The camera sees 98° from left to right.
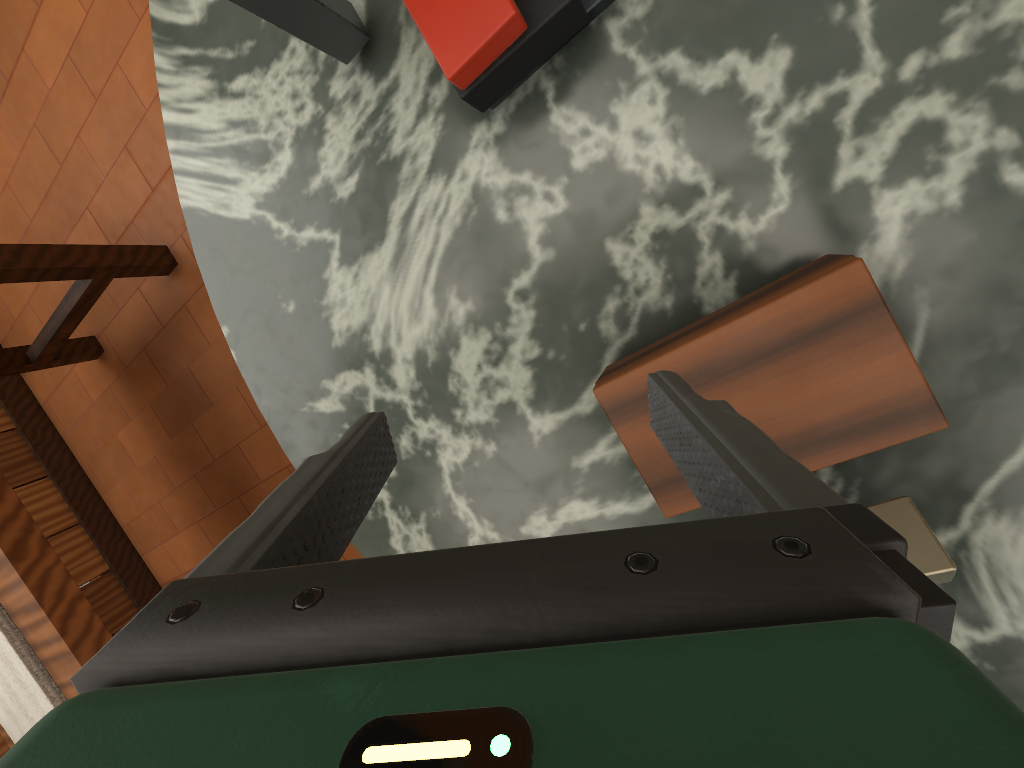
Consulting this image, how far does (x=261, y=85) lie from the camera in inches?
15.84

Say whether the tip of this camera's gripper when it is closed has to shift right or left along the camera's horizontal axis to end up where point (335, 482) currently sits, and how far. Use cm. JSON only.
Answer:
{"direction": "left", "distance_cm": 5.6}

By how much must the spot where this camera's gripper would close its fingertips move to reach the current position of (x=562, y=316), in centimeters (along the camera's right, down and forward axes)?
(3.9, -6.9, 17.7)

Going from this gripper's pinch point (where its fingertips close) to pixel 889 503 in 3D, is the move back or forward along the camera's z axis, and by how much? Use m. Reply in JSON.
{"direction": "forward", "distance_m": 0.076}

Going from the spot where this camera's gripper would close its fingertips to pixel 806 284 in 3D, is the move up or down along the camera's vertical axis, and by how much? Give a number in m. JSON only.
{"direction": "up", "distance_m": 0.067}

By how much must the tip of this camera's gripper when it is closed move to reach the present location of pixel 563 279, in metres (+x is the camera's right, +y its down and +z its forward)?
(0.039, -0.097, 0.169)

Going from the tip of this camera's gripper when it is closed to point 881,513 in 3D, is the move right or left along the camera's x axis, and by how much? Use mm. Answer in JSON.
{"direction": "right", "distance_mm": 213}

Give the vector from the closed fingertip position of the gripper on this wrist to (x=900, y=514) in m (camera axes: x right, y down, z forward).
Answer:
(0.219, 0.060, 0.071)

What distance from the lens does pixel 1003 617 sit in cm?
31.0

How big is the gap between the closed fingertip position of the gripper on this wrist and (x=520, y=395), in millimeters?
210

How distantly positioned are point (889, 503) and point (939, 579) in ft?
0.151

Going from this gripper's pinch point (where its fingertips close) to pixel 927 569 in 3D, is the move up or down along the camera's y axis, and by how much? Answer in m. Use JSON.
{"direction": "down", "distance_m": 0.085}

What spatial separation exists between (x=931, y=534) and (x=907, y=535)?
10 mm

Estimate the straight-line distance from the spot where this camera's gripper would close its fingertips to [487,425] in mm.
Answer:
232

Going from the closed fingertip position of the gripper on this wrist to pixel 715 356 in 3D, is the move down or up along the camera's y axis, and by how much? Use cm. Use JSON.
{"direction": "up", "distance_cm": 3.0}

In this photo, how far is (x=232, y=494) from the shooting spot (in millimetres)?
1912

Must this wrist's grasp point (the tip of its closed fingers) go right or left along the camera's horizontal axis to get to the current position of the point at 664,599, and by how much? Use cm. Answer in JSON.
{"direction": "right", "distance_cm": 1.7}

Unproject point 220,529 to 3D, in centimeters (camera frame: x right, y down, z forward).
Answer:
(-130.6, 65.2, 201.1)

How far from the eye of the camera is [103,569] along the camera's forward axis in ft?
7.211
